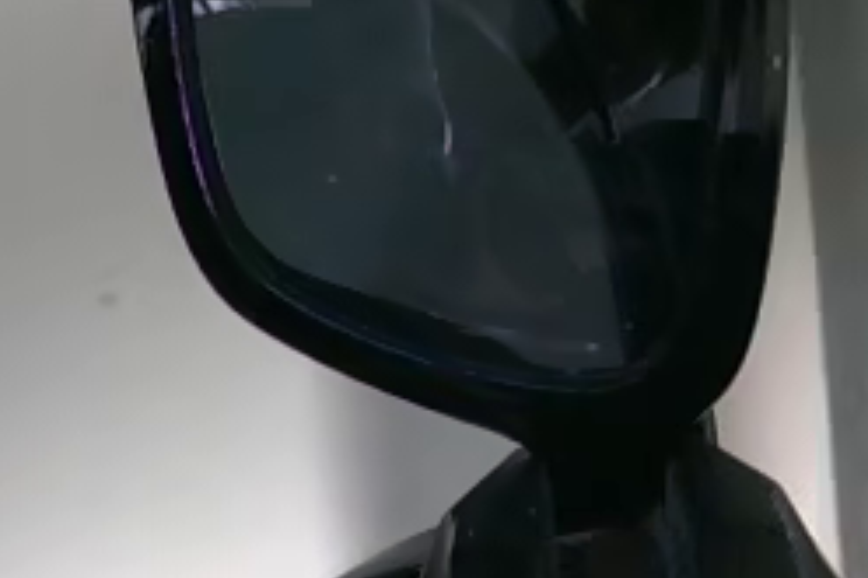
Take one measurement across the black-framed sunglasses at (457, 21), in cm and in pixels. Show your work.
Real span ≈ 5.7 cm
Edges: (134, 21), (785, 21)
Span in the image = 785 - 134 = 651 px
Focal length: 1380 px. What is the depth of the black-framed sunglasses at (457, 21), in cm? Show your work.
Depth = focal length · real span / span in the image = 1380 · 5.7 / 651 = 12.1 cm
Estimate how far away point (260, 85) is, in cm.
12.2
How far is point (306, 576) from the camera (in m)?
0.189
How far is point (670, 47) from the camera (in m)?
0.117
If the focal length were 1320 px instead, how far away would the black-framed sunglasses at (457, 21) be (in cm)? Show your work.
Depth = focal length · real span / span in the image = 1320 · 5.7 / 651 = 11.6 cm
